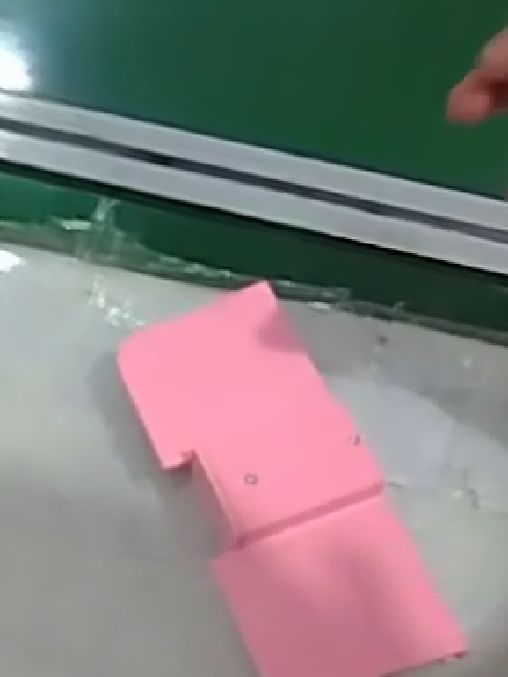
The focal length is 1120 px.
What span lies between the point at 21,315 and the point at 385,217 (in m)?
0.17

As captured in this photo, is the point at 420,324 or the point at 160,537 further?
the point at 420,324

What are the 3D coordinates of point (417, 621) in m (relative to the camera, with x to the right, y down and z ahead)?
(0.058, 0.100, 0.391)

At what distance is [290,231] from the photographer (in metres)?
0.52

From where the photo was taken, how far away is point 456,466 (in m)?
0.45

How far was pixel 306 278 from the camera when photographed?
0.51m

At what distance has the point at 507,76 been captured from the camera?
1.121 ft

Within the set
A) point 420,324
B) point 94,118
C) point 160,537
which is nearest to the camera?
point 160,537

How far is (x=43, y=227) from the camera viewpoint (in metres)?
0.52

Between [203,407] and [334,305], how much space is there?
0.10 meters

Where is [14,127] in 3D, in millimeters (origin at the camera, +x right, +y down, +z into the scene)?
(-114, -100, 554)

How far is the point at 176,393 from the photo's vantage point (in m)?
0.43

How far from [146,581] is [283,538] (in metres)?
0.06

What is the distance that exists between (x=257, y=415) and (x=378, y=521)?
0.06m

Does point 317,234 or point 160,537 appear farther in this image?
point 317,234

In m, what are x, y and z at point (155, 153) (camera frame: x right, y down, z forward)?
(-0.046, -0.086, 0.545)

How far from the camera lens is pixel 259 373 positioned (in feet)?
1.46

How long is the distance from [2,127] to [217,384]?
19.9cm

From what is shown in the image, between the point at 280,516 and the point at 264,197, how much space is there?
18.4 centimetres

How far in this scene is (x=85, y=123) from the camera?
1.815ft

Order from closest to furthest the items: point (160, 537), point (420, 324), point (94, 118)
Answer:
point (160, 537)
point (420, 324)
point (94, 118)

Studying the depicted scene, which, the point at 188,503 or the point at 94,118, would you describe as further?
the point at 94,118

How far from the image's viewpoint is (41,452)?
0.44 m
